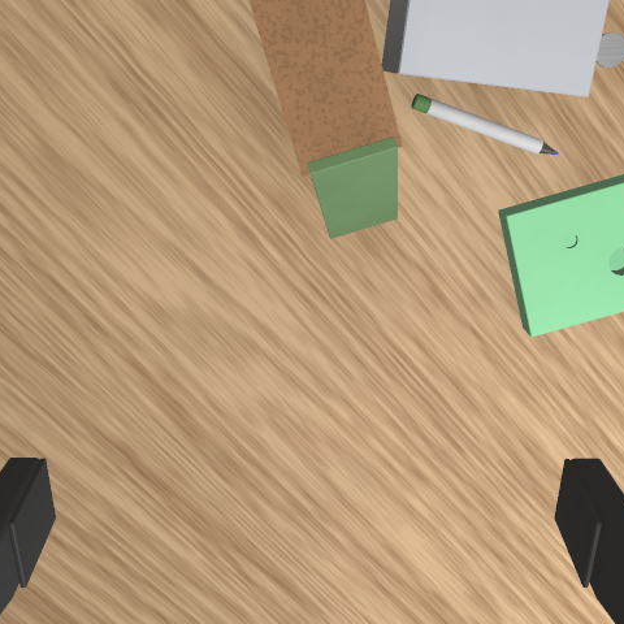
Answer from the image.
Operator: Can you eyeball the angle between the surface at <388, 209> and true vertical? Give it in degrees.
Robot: 30°
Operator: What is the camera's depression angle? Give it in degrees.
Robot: 72°
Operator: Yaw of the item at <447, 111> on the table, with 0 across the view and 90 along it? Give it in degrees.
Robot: 19°
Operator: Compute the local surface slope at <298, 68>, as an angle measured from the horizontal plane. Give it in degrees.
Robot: 0°
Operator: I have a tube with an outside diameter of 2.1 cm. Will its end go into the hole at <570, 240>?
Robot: No
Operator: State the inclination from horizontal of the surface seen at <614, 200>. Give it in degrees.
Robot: 0°
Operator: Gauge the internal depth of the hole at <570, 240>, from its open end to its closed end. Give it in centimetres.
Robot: 0.3 cm
